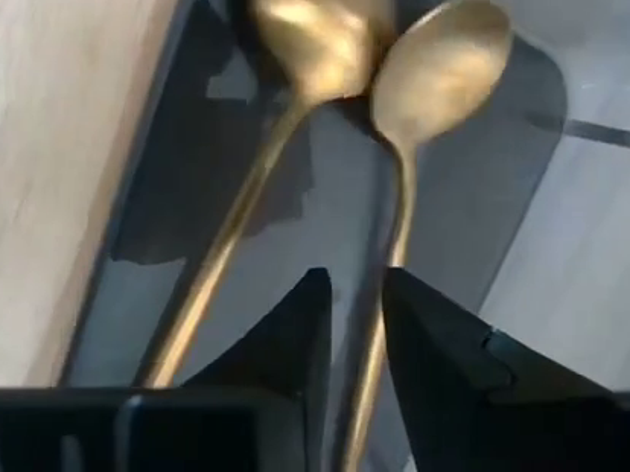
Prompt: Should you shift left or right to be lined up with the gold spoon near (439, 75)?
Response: right

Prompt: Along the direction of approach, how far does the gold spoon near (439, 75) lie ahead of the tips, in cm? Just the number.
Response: 3.3

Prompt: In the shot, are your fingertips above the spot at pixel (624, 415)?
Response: yes

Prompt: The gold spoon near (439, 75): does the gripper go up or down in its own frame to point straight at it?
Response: up

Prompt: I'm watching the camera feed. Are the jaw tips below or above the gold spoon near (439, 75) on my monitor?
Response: below

